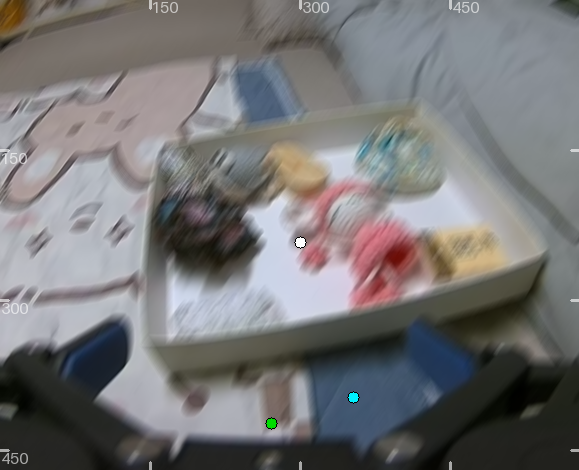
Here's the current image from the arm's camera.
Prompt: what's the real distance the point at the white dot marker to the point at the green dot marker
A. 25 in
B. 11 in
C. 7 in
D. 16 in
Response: C.

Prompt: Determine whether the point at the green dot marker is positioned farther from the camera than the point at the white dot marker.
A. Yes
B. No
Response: B.

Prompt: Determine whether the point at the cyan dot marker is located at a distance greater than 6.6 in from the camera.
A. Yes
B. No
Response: A.

